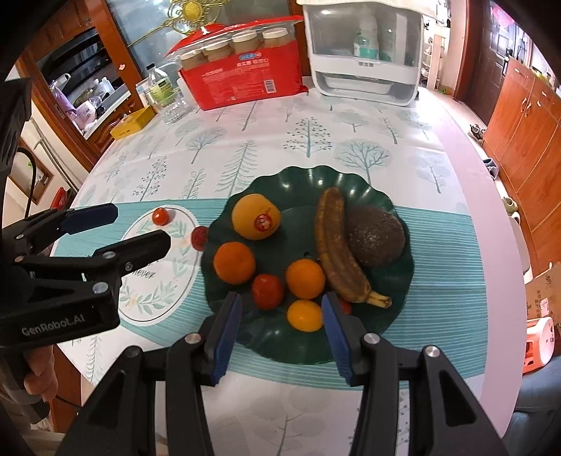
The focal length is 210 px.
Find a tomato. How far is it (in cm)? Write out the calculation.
Location: (267, 288)
Endpoints: (267, 274), (267, 310)
Size in the image = 310 - 274 = 36 px
True size ≈ 3.7 cm
Depth = focal length × true size / size in the image = 210 × 3.7 / 36 = 21.6 cm
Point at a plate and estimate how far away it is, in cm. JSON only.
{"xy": [295, 190], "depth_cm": 28.4}
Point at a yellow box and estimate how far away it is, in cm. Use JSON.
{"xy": [139, 119], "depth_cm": 53.0}
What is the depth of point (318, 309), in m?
0.19
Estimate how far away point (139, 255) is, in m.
0.10
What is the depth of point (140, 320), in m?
0.25
